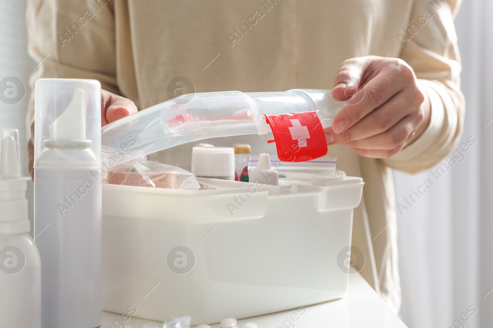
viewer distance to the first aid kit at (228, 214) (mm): 455
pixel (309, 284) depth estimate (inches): 20
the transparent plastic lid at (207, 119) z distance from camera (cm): 52
